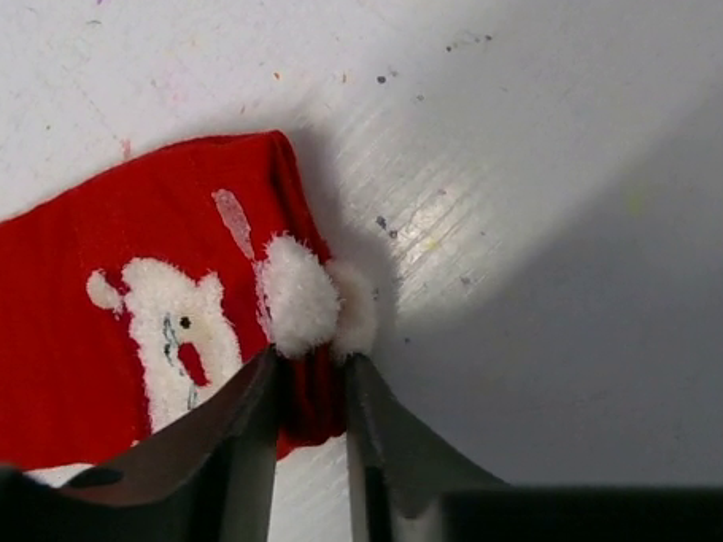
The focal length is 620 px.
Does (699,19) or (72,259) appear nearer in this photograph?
(699,19)

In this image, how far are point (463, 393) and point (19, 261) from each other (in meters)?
0.134

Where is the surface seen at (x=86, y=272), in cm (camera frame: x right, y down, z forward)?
(-7.5, 0.0, 16.7)

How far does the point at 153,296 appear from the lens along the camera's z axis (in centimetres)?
16.2

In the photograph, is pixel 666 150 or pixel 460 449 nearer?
pixel 460 449

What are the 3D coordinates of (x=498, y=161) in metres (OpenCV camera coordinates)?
(0.029, -0.023, 0.134)

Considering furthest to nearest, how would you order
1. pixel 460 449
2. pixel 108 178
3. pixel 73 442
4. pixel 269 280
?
1. pixel 73 442
2. pixel 108 178
3. pixel 269 280
4. pixel 460 449

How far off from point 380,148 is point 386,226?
0.018 m

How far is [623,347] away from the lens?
0.425 ft

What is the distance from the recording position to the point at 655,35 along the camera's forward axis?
4.75 inches

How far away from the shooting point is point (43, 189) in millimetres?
184

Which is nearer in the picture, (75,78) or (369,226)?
(369,226)

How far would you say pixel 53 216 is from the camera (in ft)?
0.566

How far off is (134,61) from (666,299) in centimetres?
14.3

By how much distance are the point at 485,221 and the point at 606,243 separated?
25 millimetres

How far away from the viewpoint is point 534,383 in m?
0.137

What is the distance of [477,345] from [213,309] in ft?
0.215

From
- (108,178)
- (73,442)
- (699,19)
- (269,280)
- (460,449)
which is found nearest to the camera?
(460,449)

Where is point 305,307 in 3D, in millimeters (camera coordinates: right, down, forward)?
(-13, 8, 139)

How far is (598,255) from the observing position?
0.129 meters

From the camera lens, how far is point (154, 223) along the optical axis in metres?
0.157

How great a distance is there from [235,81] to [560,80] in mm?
77

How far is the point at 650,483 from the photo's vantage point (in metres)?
0.130
